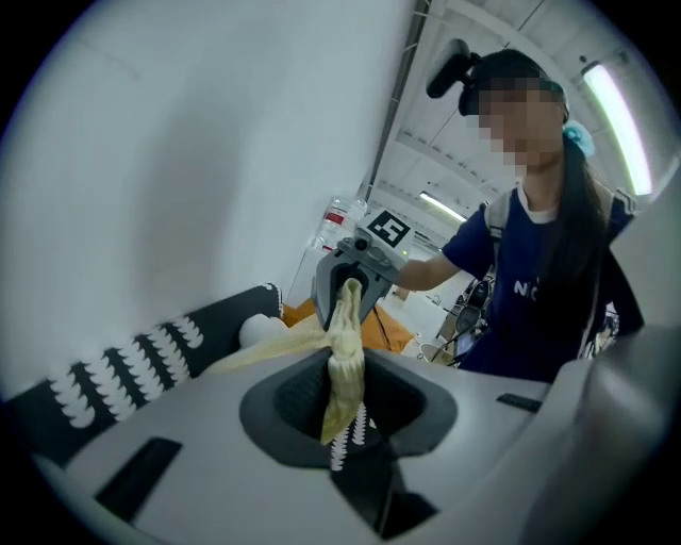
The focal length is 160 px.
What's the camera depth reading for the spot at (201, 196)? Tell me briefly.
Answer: Roughly 22.1 cm from the viewpoint.
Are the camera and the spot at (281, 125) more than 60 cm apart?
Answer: no
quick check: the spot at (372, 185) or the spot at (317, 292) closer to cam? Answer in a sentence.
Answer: It's the spot at (317, 292).
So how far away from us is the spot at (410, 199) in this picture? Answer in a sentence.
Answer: That's 370.2 cm.
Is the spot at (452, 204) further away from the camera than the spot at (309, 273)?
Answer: yes
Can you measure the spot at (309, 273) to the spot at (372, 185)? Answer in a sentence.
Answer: I get 363.0 cm.
